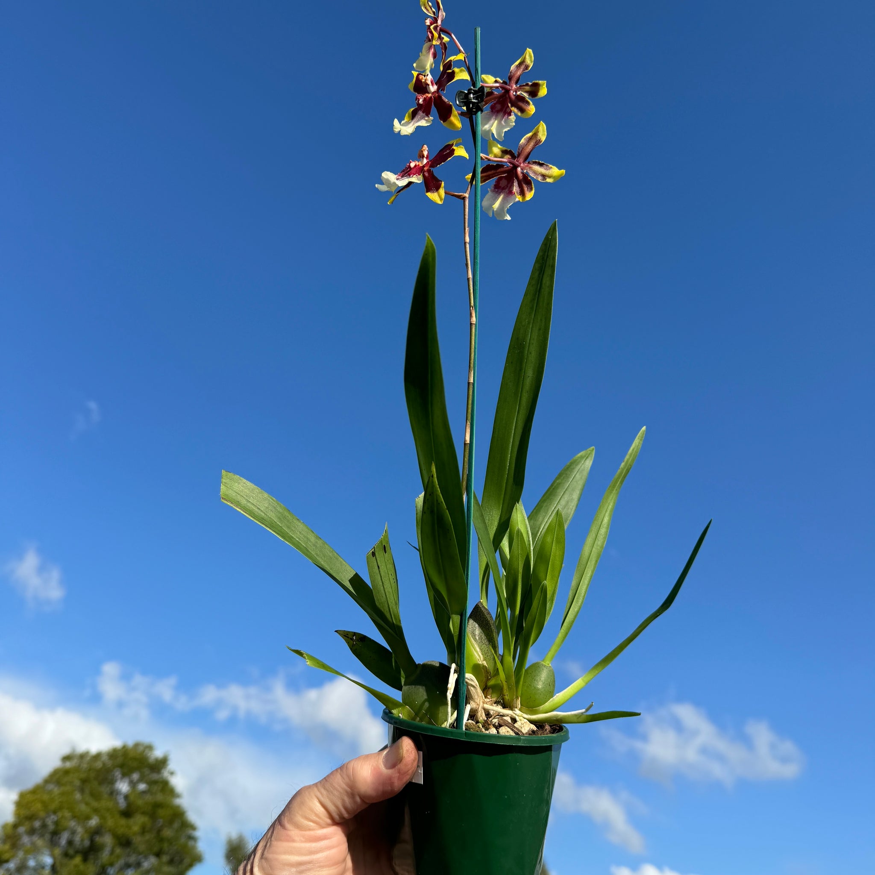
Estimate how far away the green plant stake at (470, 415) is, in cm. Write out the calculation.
Opposite edges: (466, 88), (466, 710)
Actual span ≈ 34.9 cm
Span in pixels = 710 − 88 = 622 px
Focal length ≈ 860 px
Distance = focal length × actual span ÷ span in pixels = 860 × 34.9 ÷ 622 = 48.3 cm
